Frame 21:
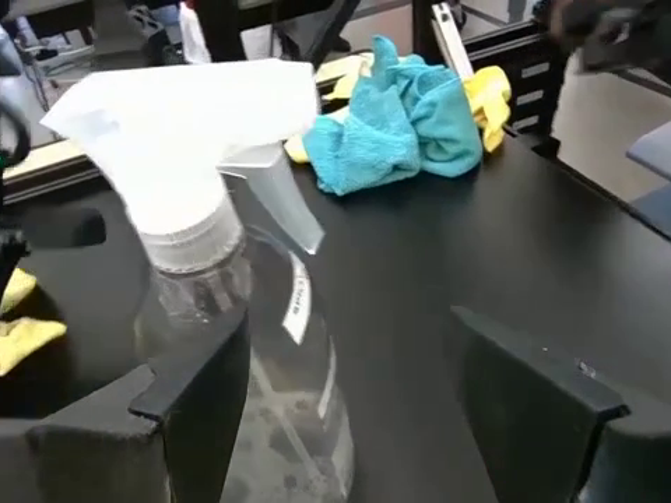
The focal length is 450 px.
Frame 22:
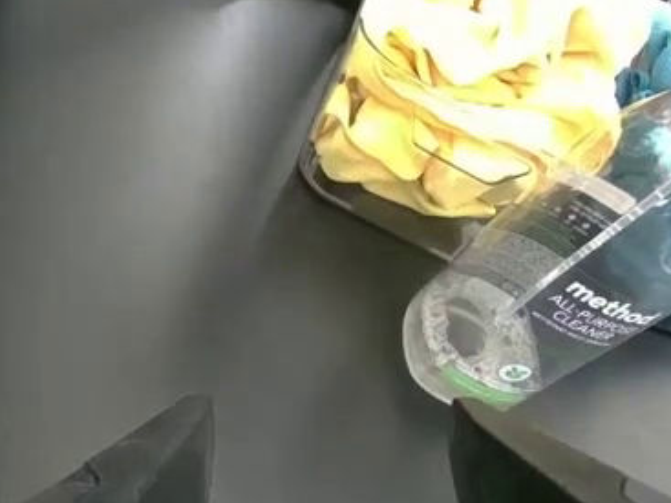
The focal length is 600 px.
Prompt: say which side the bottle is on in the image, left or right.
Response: right

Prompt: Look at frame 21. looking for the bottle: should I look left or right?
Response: left

